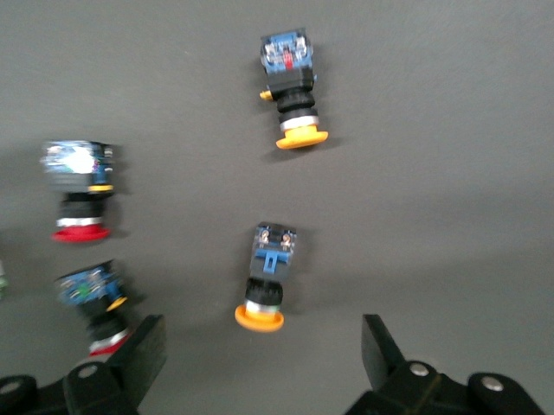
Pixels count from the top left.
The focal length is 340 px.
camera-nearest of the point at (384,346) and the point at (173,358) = The point at (384,346).
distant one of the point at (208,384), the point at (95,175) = The point at (208,384).
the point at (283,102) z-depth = 23.9 cm.
